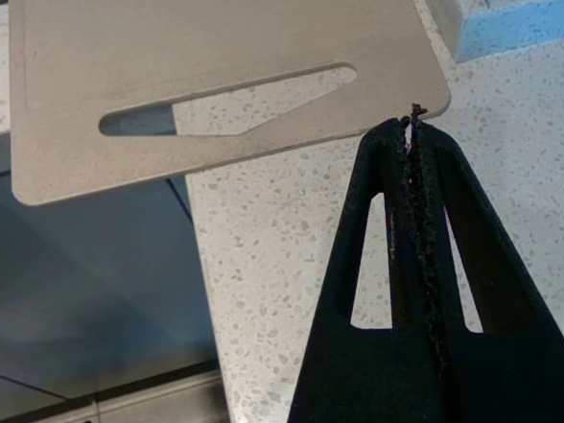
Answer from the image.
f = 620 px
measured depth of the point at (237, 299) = 13 in
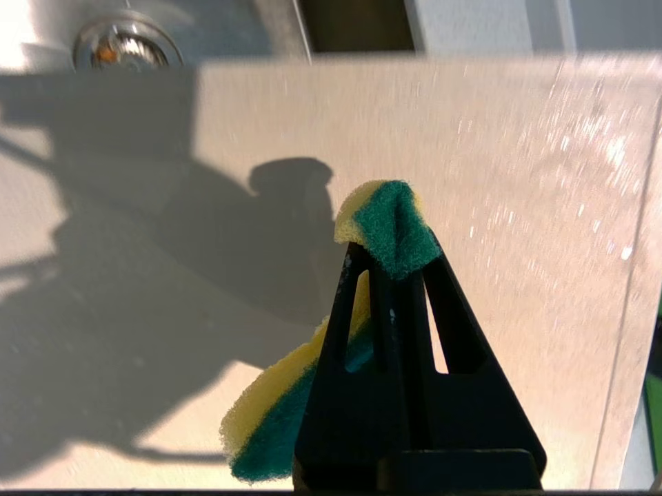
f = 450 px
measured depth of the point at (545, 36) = 20 in
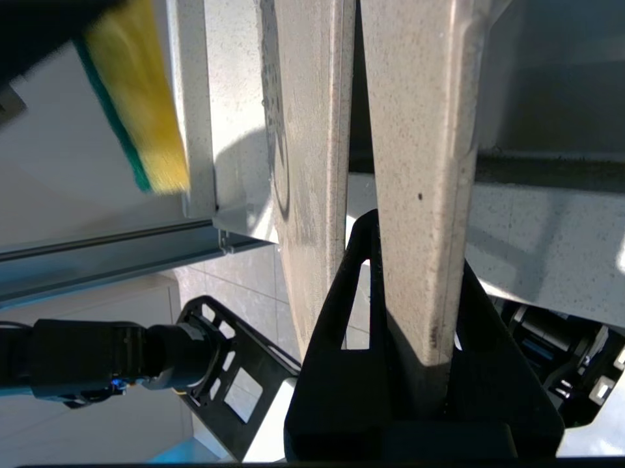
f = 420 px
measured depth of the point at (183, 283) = 98 in
